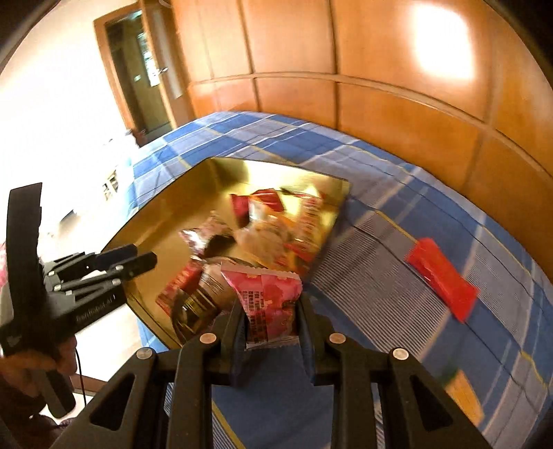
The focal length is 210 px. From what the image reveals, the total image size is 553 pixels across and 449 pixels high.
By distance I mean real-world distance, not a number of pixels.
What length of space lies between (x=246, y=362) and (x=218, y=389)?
4.2 centimetres

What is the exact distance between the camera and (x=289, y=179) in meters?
0.33

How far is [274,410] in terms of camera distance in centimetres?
14.8

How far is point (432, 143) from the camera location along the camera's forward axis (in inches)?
12.88

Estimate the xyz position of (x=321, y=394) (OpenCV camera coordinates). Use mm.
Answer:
(46, 142, 153)

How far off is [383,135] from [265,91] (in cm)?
48.3

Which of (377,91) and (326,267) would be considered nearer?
(326,267)

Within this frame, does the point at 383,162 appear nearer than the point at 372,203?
No

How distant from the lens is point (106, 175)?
1.54m

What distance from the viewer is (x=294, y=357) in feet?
0.60

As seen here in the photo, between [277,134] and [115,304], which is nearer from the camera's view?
[115,304]

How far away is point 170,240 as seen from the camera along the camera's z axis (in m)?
0.32

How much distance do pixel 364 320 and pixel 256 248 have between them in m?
0.14

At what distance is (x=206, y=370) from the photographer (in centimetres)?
6.2

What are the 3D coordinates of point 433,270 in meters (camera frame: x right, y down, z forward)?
(0.198, 0.037, 0.205)

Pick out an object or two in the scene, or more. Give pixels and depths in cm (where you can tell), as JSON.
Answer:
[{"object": "red bar", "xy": [442, 280], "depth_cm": 19.4}, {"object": "pink packet", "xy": [266, 294], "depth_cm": 10.0}, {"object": "blurred yellow-green packet", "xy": [463, 390]}]

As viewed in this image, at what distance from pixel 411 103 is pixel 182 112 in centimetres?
243.8

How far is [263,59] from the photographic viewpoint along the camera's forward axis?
1.793 ft
